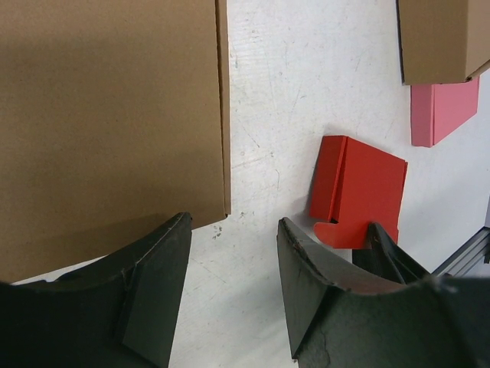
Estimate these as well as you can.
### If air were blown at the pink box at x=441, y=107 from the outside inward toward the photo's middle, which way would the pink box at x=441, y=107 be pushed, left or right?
left

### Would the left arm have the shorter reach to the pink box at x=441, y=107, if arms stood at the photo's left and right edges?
no

